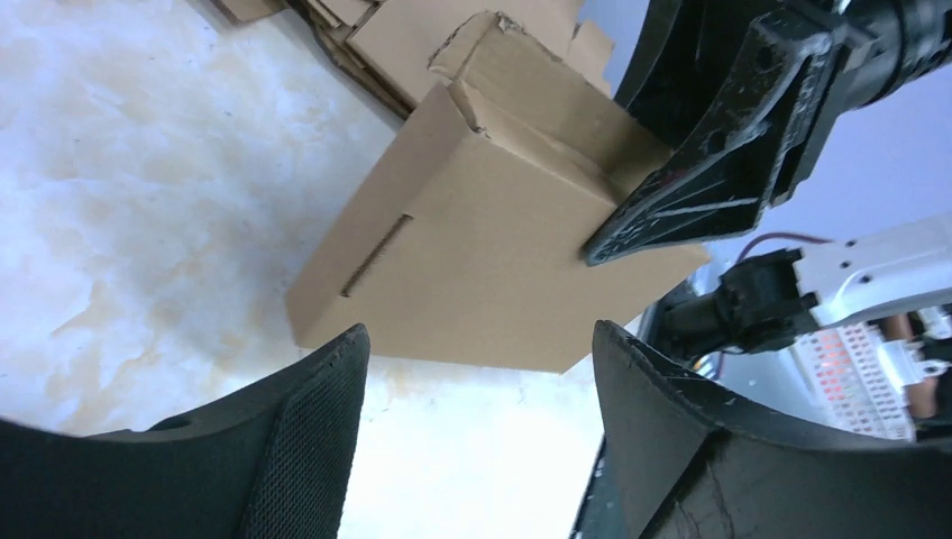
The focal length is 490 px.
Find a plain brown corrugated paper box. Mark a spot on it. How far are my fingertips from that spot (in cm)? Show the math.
Where the fingertips would meet: at (483, 332), depth ≈ 14.9 cm
Plain brown corrugated paper box: at (481, 202), depth ≈ 18.4 cm
Ahead = object depth − fingertip depth = 18.4 − 14.9 = 3.5 cm
Right of the fingertips ≈ -0.1 cm
Down from the fingertips ≈ -4.5 cm
Distance = √(ahead² + right² + down²) = √(3.5² + (-0.1)² + (-4.5)²) = 5.7 cm
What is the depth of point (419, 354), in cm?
25.7
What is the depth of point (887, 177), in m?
0.646
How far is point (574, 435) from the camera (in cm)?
39.0
